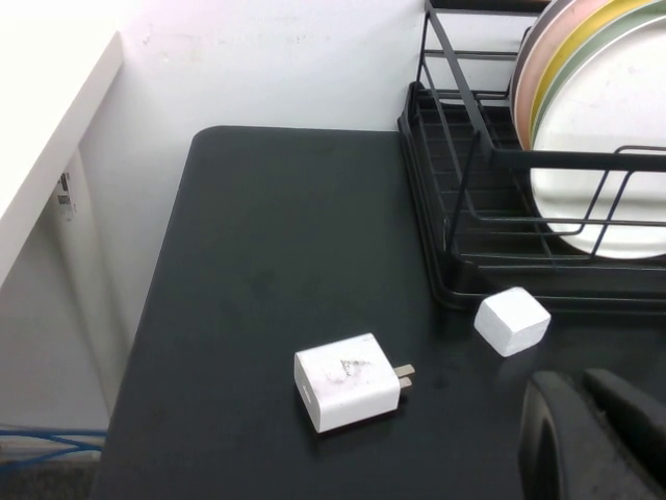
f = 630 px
Looking at this photo, what's the depth of the plate at (x=614, y=115)? Reply in plain English.
Somewhere near 48.5 centimeters.
How far is the spot at pixel (x=460, y=393) from where the picture was taken? Reply in plain English.
Roughly 41.0 centimeters from the viewpoint.
hey which is further back, the spot at pixel (x=101, y=396) or the spot at pixel (x=146, y=73)
Reply in plain English.
Looks like the spot at pixel (x=101, y=396).
Does the spot at pixel (x=105, y=255) lie farther from the camera than the spot at pixel (x=564, y=265)? Write 1 for yes and 0 for no.
1
Need to know if the spot at pixel (x=73, y=179) is further from the camera than the spot at pixel (x=22, y=459). Write 1 for yes and 0 for no.
0
